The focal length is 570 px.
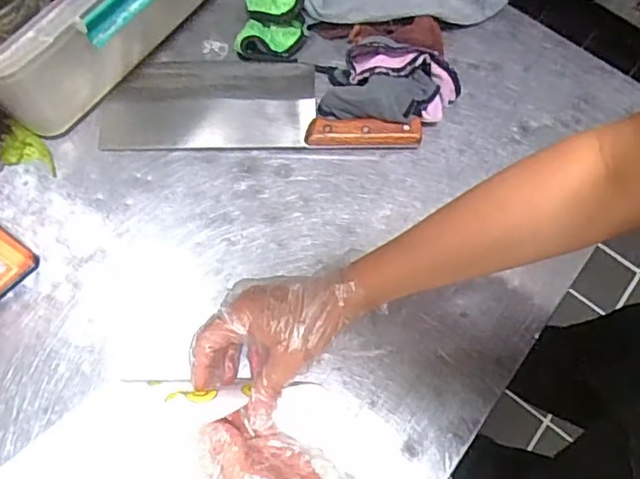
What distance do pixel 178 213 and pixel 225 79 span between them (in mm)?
156

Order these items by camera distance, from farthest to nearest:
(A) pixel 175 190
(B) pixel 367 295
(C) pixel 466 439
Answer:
(A) pixel 175 190 → (C) pixel 466 439 → (B) pixel 367 295

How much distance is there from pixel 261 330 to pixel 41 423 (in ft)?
0.754

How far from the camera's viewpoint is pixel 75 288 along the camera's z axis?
536 mm

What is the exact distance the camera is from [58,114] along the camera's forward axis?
0.561 m

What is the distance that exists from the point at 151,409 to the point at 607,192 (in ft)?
1.328

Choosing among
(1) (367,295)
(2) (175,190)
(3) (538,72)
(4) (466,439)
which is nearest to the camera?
(1) (367,295)

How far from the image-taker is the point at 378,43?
56.1cm

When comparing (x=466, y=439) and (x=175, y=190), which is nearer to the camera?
(x=466, y=439)

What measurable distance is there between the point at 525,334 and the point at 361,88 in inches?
11.33

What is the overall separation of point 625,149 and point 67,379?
48.2 centimetres

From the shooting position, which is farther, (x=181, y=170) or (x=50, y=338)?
(x=181, y=170)

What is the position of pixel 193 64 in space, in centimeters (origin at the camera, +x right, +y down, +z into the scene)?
(-13.8, -18.9, 61.3)

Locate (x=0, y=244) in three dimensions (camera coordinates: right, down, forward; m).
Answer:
(-0.284, 0.005, 0.502)

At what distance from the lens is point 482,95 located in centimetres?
62.5

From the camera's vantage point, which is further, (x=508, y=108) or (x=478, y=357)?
(x=508, y=108)

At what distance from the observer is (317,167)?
1.920 ft

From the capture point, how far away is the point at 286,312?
1.392 ft

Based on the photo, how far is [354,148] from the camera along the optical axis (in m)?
0.593

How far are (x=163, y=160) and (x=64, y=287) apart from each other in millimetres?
157

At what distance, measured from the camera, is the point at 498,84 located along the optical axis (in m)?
0.630

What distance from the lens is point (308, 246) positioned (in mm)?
556

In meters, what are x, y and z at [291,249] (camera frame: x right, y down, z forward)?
(-0.028, 0.010, 0.554)
